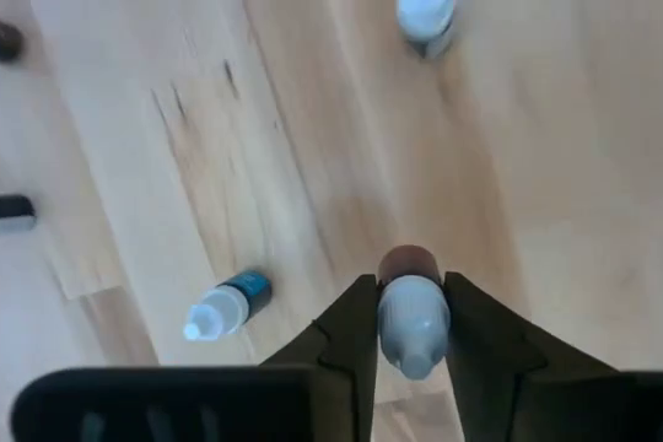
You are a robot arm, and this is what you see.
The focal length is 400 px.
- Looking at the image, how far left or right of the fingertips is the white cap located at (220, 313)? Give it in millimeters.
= 66 to the left
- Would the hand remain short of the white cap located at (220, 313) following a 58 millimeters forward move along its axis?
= no
